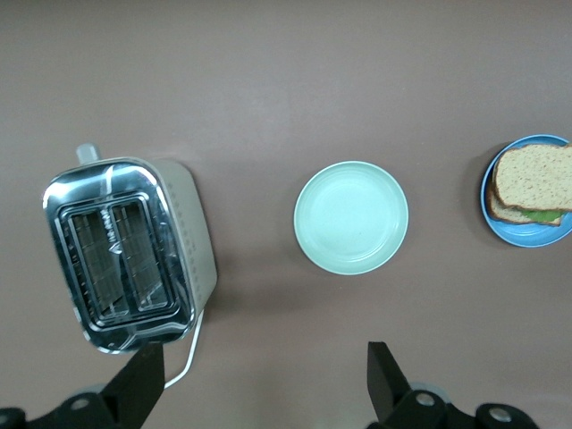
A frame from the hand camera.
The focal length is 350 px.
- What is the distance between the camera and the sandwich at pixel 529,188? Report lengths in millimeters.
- 599 mm
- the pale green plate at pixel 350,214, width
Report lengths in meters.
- 0.20 m
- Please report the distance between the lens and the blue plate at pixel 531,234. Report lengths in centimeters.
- 63 cm
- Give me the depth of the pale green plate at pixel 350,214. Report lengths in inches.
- 24 in
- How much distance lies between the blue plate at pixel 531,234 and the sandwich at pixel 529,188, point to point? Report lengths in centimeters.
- 9 cm
